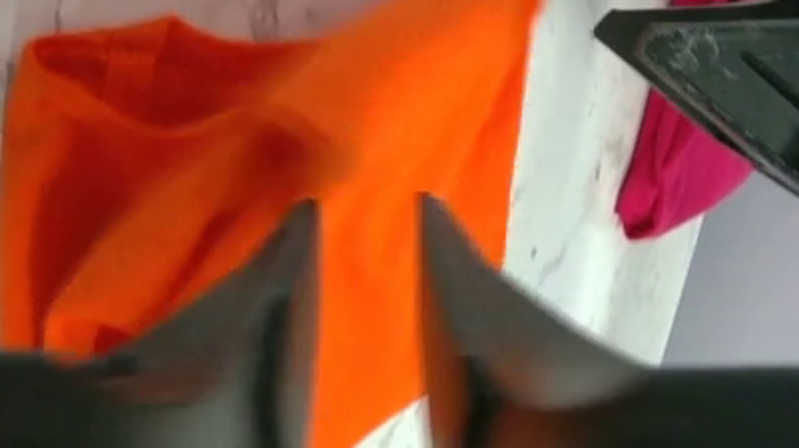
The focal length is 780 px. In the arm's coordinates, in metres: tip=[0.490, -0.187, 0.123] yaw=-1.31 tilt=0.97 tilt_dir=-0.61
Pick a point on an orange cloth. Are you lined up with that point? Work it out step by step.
Orange cloth: at (166, 142)
Where the gripper would land if lowered vertically: (84, 109)
Error right in the image ≈ 0.018 m
Error up in the image ≈ -0.011 m
Image right, in the arm's axes = (cos(yaw), sin(yaw)) = (cos(-1.31), sin(-1.31)) = (0.258, -0.966)
Image up, in the arm's axes = (-sin(yaw), cos(yaw)) = (0.966, 0.258)
Move = error right × image right + error up × image up = 0.018 × (0.258, -0.966) + (-0.011) × (0.966, 0.258) = (-0.006, -0.020) m
Target = tip + move = (0.490, -0.187) + (-0.006, -0.020) = (0.484, -0.207) m
Distance to move = √((-0.006)² + (-0.020)²) = 0.021 m
Lined up (within 0.02 m)? 0.021 ≥ 0.02, so no
